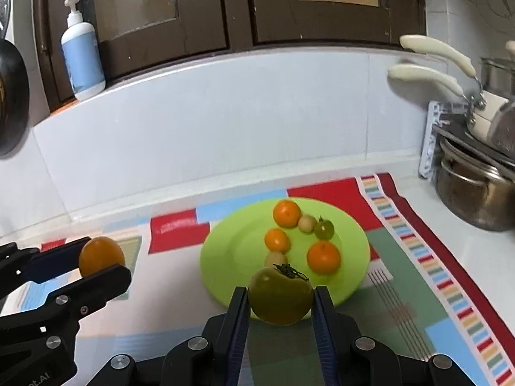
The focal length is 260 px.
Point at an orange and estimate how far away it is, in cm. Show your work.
Position in the image: (287, 213)
Opposite edges: (274, 208), (298, 219)
Span in the image = sqrt((298 - 274)**2 + (219 - 208)**2) = 26 px
Actual span ~ 3.9 cm
Depth = focal length * actual span / span in the image = 260 * 3.9 / 26 = 39.0 cm
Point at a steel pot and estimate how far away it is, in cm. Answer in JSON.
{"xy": [472, 188], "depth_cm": 32.9}
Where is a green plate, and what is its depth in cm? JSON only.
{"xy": [234, 250], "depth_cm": 35.7}
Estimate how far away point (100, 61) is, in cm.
28.9
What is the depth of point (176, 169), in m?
0.401
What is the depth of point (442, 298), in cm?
26.5
